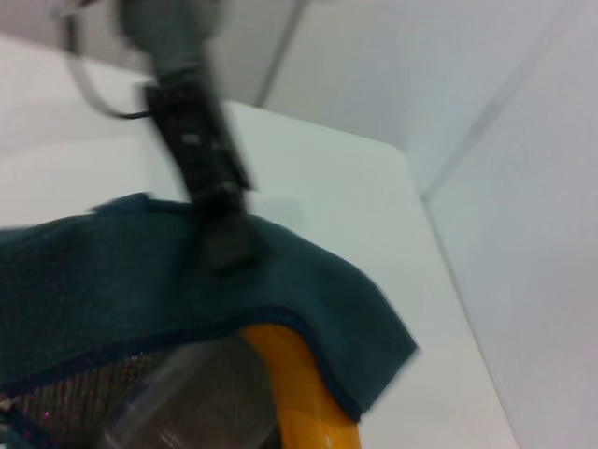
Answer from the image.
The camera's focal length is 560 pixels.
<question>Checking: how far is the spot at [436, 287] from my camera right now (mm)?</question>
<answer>583 mm.</answer>
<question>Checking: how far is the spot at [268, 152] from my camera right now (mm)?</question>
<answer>620 mm.</answer>
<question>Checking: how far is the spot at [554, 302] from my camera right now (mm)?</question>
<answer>457 mm.</answer>
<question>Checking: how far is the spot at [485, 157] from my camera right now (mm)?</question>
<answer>552 mm.</answer>
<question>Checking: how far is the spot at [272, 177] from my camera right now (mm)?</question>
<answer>592 mm.</answer>
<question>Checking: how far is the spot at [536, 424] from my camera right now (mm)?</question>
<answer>463 mm.</answer>
